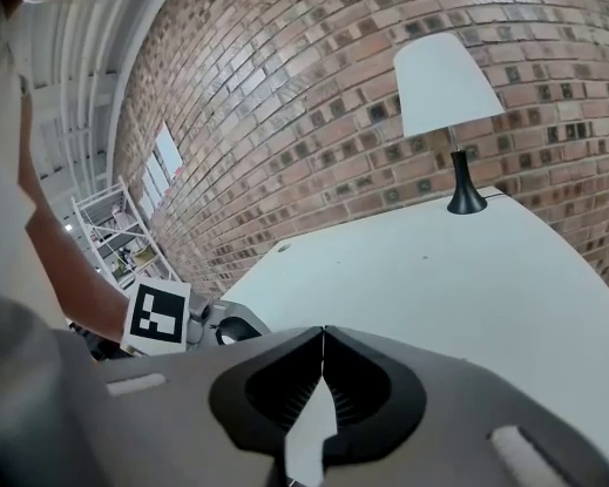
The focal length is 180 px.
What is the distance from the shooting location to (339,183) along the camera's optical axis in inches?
21.71

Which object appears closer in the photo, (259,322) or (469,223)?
(259,322)

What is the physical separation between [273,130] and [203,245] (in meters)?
0.98

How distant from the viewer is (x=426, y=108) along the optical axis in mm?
223

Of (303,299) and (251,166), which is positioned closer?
(303,299)

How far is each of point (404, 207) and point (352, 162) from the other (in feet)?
0.70

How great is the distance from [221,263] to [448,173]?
1.33 m

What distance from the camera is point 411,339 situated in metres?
0.17

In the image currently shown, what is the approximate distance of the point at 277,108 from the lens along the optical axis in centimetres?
50.5

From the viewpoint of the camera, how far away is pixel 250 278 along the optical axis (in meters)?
0.57

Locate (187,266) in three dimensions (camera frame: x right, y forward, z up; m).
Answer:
(-1.176, 1.622, -0.234)

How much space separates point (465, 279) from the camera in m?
0.18

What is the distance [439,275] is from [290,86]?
64.2 centimetres

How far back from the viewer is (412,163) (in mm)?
418

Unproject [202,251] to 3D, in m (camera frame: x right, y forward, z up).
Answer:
(-0.771, 1.258, -0.063)

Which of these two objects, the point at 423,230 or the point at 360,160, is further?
the point at 360,160

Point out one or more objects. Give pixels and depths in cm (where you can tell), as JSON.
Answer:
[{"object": "table", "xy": [511, 284]}, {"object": "brick wall", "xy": [297, 96], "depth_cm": 45.9}, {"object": "white-shaded lamp", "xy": [447, 88]}]

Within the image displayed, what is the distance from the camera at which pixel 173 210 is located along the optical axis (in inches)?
46.65
